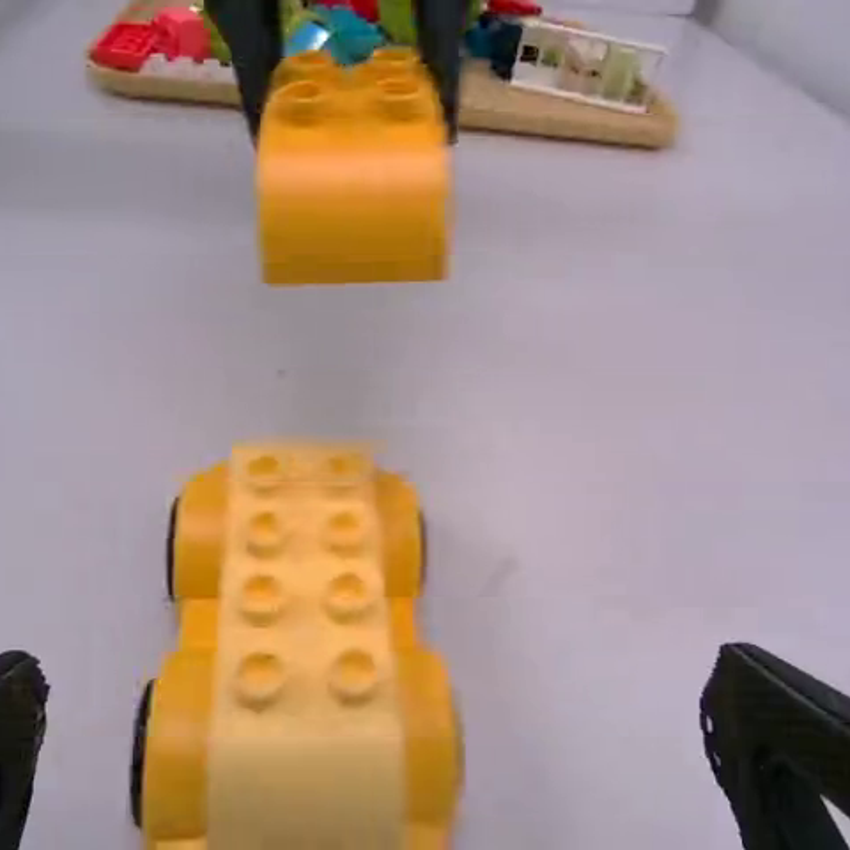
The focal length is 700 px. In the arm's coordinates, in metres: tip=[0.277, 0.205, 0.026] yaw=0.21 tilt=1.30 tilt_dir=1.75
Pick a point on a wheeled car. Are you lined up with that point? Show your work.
Wheeled car: pixel (309, 602)
Where the gripper would land if it went straight down: (360, 766)
Offset right in the image ≈ -0.011 m
Offset up in the image ≈ 0.029 m
Image right, in the arm's axes = (cos(yaw), sin(yaw)) = (cos(0.21), sin(0.21)) = (0.978, 0.208)
Image up, in the arm's axes = (-sin(yaw), cos(yaw)) = (-0.208, 0.978)
Move = offset right * image right + offset up * image up = -0.011 * (0.978, 0.208) + 0.029 * (-0.208, 0.978) = (-0.017, 0.026) m
Target = tip + move = (0.277, 0.205) + (-0.017, 0.026) = (0.260, 0.231) m
Length of the move = sqrt((-0.017)^2 + 0.026^2) = 0.031 m
Lined up (within 0.02 m)? 0.031 >= 0.02, so no
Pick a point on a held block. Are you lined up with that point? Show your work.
Held block: pixel (353, 186)
Where the gripper would land if it went straight down: (360, 766)
Offset right in the image ≈ -0.010 m
Offset up in the image ≈ 0.068 m
Image right, in the arm's axes = (cos(yaw), sin(yaw)) = (cos(0.21), sin(0.21)) = (0.978, 0.208)
Image up, in the arm's axes = (-sin(yaw), cos(yaw)) = (-0.208, 0.978)
Move = offset right * image right + offset up * image up = -0.010 * (0.978, 0.208) + 0.068 * (-0.208, 0.978) = (-0.024, 0.064) m
Target = tip + move = (0.277, 0.205) + (-0.024, 0.064) = (0.253, 0.269) m
Length of the move = sqrt((-0.024)^2 + 0.064^2) = 0.068 m
Lined up (within 0.02 m)? 0.068 >= 0.02, so no
